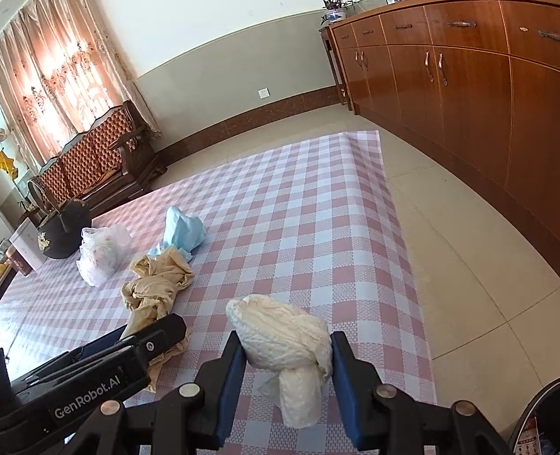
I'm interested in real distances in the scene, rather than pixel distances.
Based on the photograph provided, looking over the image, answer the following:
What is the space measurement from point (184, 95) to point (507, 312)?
2697mm

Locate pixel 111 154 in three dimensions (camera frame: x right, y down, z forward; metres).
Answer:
(-1.596, -0.758, 2.171)

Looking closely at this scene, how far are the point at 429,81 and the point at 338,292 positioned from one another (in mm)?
1112

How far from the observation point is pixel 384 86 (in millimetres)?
1283

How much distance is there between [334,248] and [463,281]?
62.3cm

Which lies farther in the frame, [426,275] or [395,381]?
[426,275]

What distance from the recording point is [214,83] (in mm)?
2202

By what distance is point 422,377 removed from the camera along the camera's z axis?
122 mm

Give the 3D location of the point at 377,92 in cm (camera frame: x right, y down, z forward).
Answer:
(56.8, -82.8, 140.9)

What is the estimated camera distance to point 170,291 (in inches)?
7.39

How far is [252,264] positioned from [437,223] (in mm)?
803

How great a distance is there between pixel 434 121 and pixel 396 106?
1.167ft

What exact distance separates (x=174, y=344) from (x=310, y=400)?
0.098 m

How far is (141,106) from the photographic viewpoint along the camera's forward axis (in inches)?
85.17

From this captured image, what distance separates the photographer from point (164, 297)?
0.579ft

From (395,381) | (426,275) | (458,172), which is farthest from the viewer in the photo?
(458,172)

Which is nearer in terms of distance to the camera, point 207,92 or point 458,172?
point 458,172

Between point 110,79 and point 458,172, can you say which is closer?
point 458,172

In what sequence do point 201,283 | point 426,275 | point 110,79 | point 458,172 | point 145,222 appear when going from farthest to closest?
point 110,79, point 458,172, point 426,275, point 145,222, point 201,283

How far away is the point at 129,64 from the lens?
1.941 metres

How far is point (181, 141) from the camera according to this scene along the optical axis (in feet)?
8.106

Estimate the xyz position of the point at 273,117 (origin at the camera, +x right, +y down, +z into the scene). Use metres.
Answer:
(-0.068, -1.056, 2.453)

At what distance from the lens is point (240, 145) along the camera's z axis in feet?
7.189
